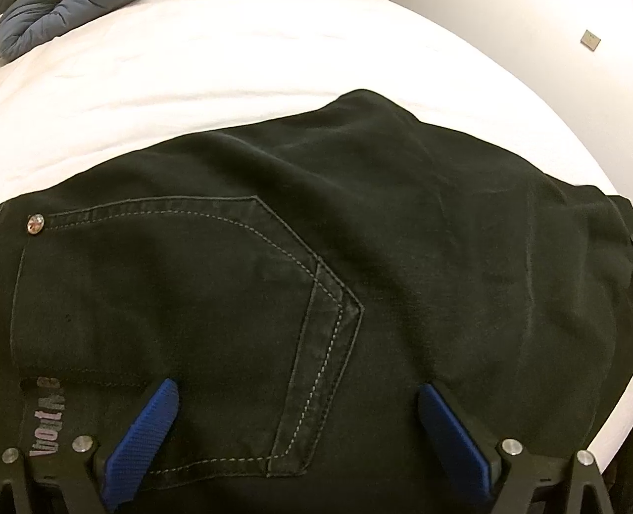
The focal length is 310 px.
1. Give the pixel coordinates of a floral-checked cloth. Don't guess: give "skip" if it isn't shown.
skip
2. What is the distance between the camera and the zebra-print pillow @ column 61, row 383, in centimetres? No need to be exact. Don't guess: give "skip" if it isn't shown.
skip
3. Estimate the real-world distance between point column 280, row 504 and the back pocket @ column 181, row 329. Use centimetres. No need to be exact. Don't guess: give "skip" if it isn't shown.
That's roughly 8 cm.
